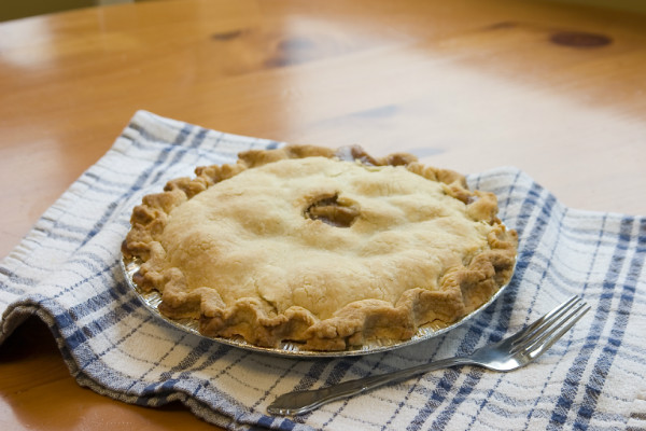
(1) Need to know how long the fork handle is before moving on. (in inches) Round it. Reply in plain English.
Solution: Around 4 inches long.
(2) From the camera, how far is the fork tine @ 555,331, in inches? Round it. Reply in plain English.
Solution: Somewhere near 28 inches.
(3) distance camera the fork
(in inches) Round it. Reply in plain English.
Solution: 27 inches or so.
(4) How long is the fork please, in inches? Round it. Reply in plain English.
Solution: It's 7 inches long.
